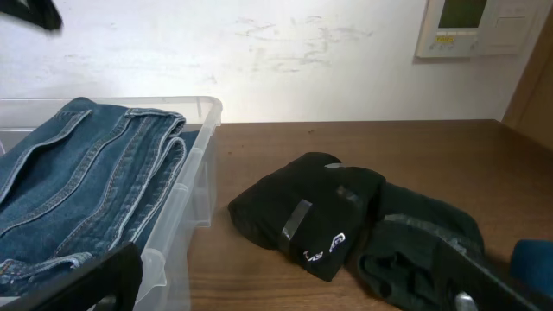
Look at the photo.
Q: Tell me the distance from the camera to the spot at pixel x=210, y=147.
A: The range from the camera to the spot at pixel x=210, y=147 is 11.3 inches.
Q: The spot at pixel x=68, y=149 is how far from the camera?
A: The depth of the spot at pixel x=68, y=149 is 11.2 inches.
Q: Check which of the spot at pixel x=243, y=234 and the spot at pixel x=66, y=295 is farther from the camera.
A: As for the spot at pixel x=243, y=234 and the spot at pixel x=66, y=295, the farther away is the spot at pixel x=243, y=234.
